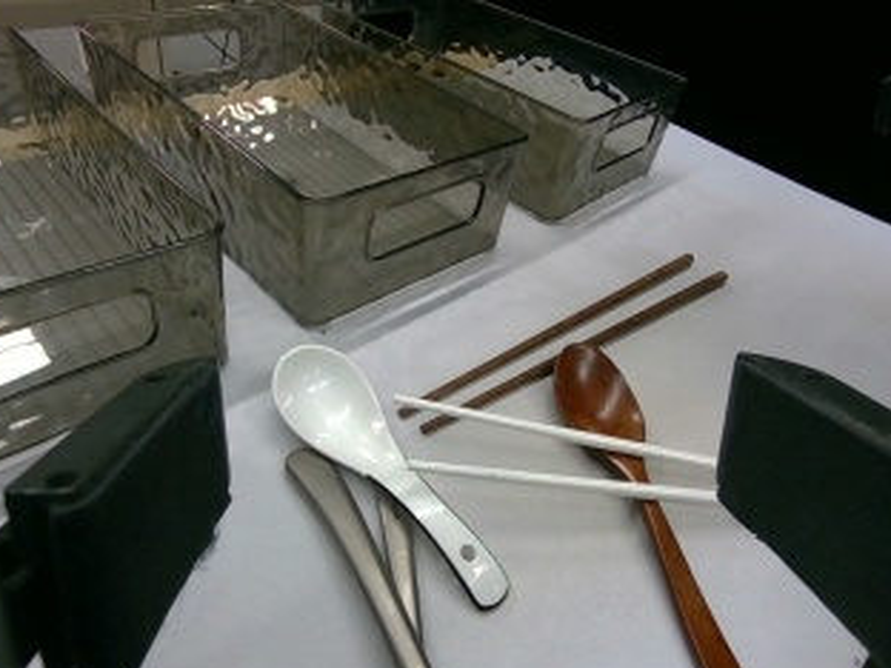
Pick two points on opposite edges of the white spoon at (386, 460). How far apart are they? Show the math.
Actual span ≈ 13.2 cm
Endpoints: (282, 356), (506, 580)
Apparent span = √((506 − 282)² + (580 − 356)²) = 317 px
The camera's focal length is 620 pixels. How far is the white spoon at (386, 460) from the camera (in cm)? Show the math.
Distance = focal length × actual span ÷ apparent span = 620 × 13.2 ÷ 317 = 25.8 cm
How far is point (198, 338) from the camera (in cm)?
27.1
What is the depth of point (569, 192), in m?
0.42
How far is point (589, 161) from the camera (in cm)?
41.6
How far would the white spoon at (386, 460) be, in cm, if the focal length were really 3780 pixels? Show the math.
Distance = focal length × actual span ÷ apparent span = 3780 × 13.2 ÷ 317 = 157.4 cm
